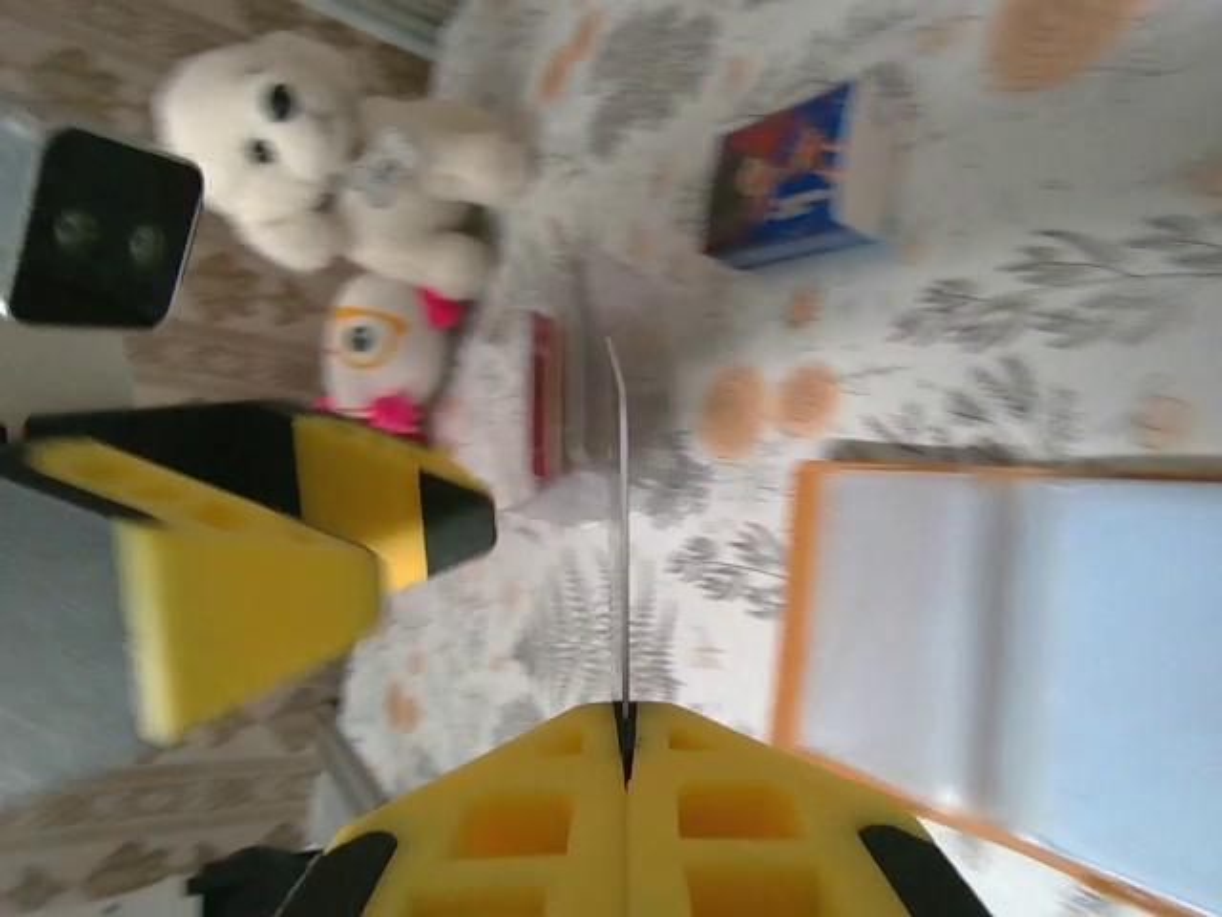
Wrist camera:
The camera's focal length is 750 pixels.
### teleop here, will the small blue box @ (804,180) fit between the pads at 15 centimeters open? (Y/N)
Y

